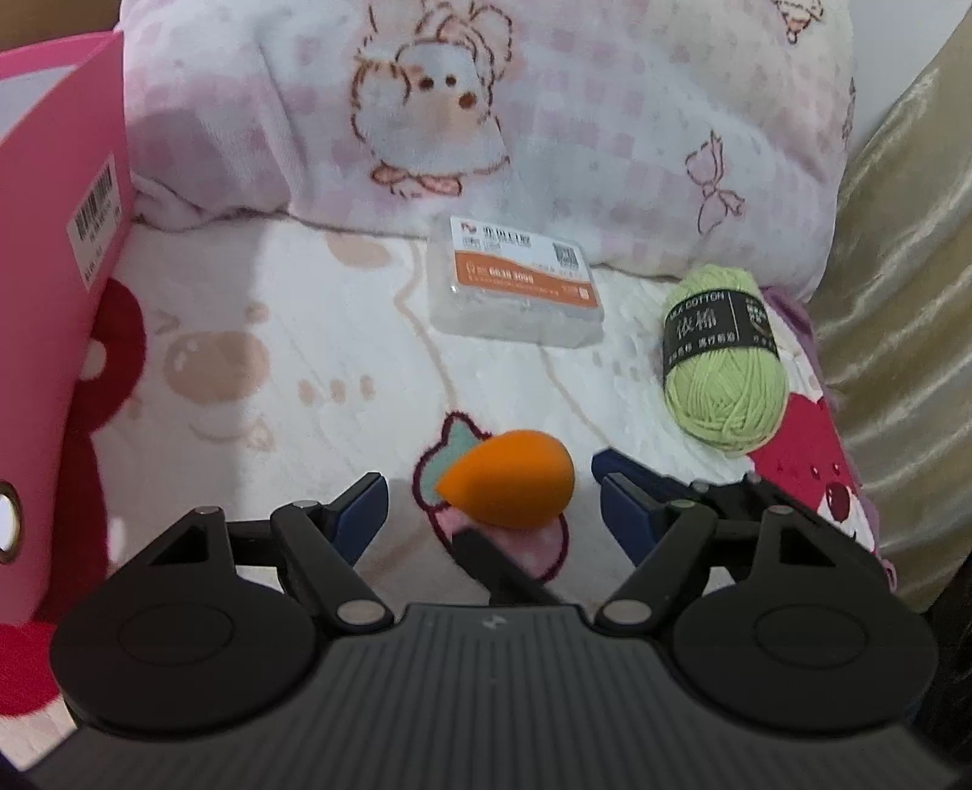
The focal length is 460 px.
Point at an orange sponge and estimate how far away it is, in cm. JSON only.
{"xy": [514, 481], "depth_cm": 16.7}
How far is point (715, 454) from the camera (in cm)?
25.6
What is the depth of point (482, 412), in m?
0.21
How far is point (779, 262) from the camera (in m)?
0.34
